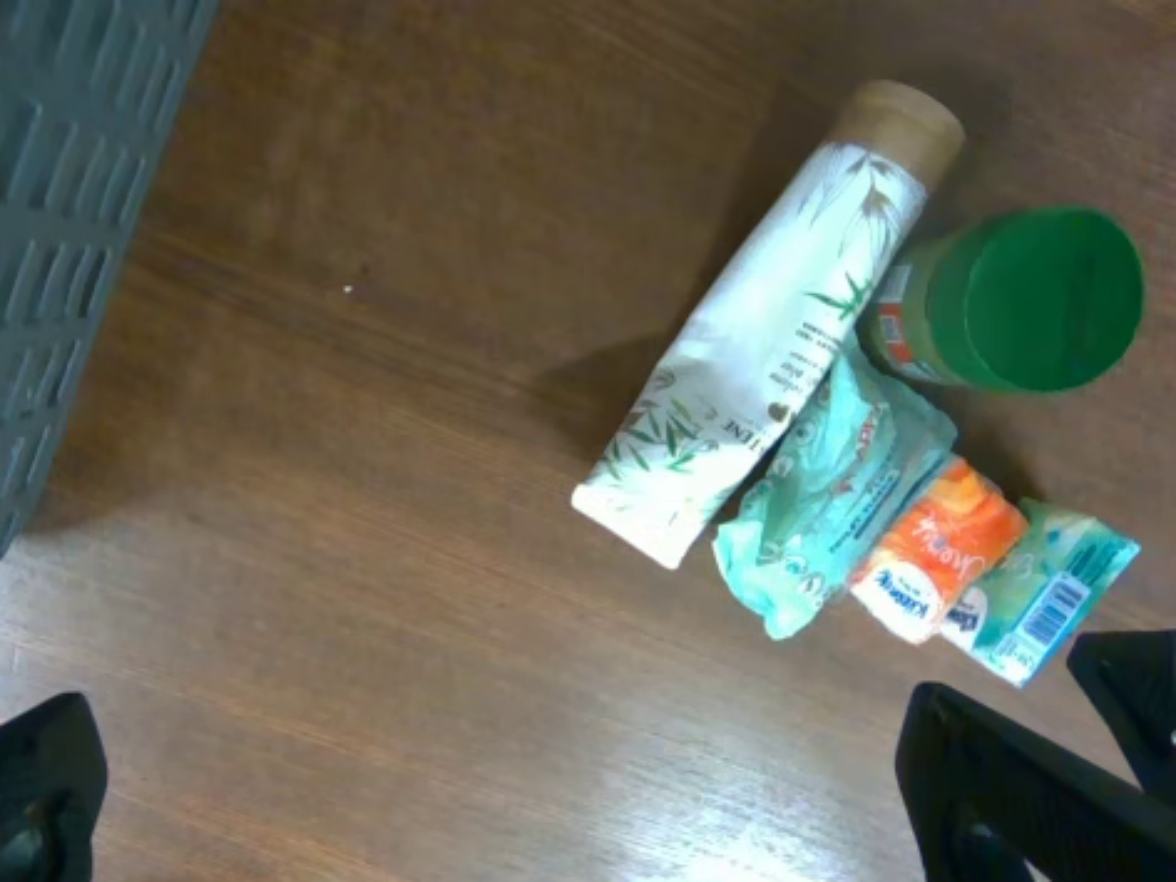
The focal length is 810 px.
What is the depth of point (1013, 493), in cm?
37.8
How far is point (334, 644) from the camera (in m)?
0.378
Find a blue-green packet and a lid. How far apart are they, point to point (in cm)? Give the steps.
Blue-green packet: pixel (1020, 609), depth ~ 33.4 cm
Lid: pixel (1038, 286), depth ~ 27.9 cm
Gap across the image ~ 12.7 cm
Depth gap = 33.4 - 27.9 = 5.5 cm
Distance = sqrt(gap across the image**2 + depth gap**2) = sqrt(12.7**2 + 5.5**2) = 13.8 cm
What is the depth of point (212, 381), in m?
0.357
